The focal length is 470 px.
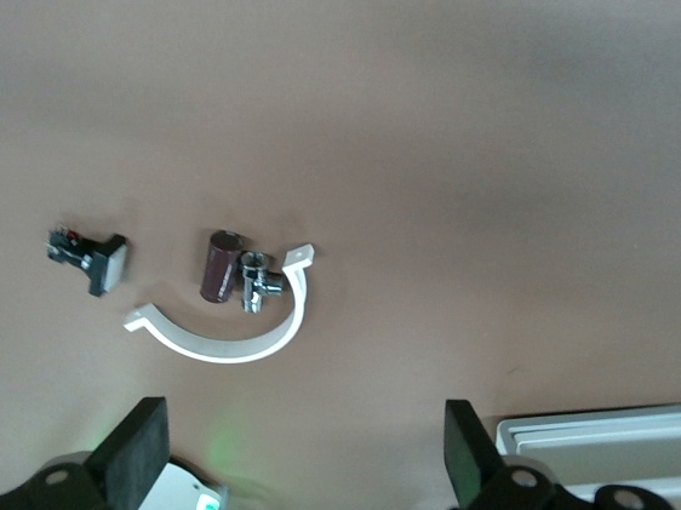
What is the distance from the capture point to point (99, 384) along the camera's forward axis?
0.52 meters

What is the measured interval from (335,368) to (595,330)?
0.892ft

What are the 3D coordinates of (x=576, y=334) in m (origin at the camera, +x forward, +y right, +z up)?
(0.483, 0.242, -0.082)

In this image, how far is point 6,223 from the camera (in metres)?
0.41

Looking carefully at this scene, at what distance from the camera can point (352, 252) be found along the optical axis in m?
0.42

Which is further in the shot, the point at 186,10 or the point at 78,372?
the point at 78,372

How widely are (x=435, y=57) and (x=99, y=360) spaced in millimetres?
447

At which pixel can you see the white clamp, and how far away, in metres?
[230, 351], 0.475 metres

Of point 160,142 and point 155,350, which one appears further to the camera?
point 155,350

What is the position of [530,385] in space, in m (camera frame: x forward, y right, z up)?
(0.526, 0.212, -0.146)

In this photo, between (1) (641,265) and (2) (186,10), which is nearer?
(2) (186,10)

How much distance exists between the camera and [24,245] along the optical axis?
419mm

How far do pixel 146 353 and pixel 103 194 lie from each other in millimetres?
188

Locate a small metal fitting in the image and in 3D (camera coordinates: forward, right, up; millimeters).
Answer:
(256, 280), at (421, -76, -23)

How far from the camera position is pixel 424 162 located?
376 millimetres

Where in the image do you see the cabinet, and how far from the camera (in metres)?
[623,436], 0.537 metres

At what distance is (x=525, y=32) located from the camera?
1.056 feet

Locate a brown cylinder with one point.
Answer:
(221,265)

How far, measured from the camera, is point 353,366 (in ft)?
1.67

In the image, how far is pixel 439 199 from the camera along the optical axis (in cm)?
39.5

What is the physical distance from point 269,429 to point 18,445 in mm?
322
